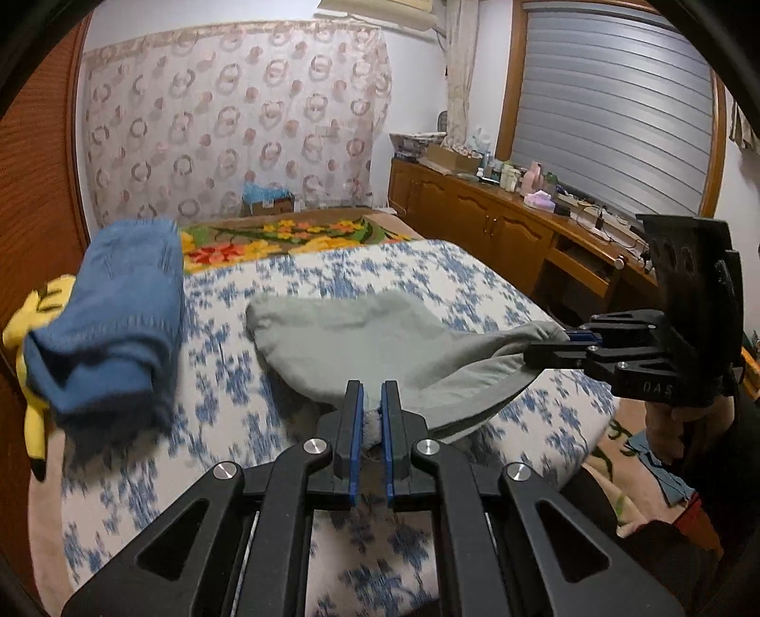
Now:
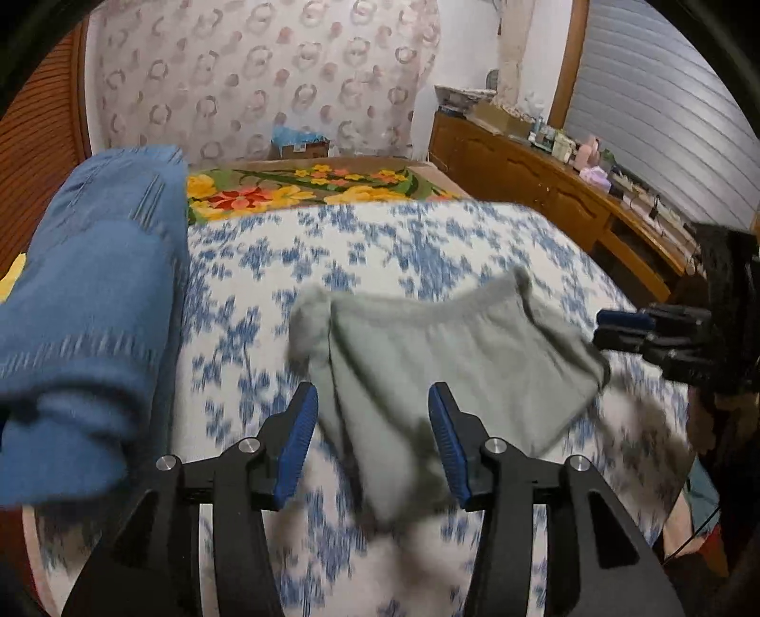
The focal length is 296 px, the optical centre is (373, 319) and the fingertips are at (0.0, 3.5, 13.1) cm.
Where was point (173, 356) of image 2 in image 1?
[178, 346]
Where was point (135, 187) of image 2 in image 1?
[154, 248]
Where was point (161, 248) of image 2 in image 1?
[175, 283]
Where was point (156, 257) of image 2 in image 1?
[172, 288]
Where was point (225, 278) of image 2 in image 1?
[208, 308]
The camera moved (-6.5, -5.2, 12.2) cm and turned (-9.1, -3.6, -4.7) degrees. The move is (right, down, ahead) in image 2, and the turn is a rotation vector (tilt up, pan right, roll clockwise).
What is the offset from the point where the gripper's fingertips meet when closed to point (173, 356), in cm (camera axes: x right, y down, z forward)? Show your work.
Match in image 1: (178, 346)
Lens distortion: large, but it mostly cancels out here
Without the rotation = (178, 346) rotated by (9.1, 3.6, 4.7) degrees = (204, 284)
Shift in y = 284 − 356 = -72 px
Pixels from centre = 284 − 319 = -35 px
Depth = (focal length × move down − pixels from centre × move ahead) ÷ shift = (296 × (-5.2) − (-35) × 12.2) ÷ (-72) = (-1539.2 − (-427)) ÷ (-72) = -1112.2 ÷ (-72) = 15.4 cm
Right of the camera ≈ -12.6 cm
Down from the camera ≈ 2.3 cm
Offset = (right, down, depth) − fingertips = (-12.6, 2.3, 15.4) − (0.0, 3.5, 13.1) = (-12.6, -1.2, 2.3) cm
Between the fingers? no
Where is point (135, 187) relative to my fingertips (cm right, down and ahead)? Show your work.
Match in image 1: (154, 248)
Lens distortion: too large to triangulate
Depth ≈ 12.5 cm
Right of the camera ≈ -14.8 cm
Down from the camera ≈ -8.3 cm
Offset = (right, down, depth) − fingertips = (-14.8, -8.3, 12.5) − (0.0, 3.5, 13.1) = (-14.8, -11.8, -0.6) cm
Between the fingers? no
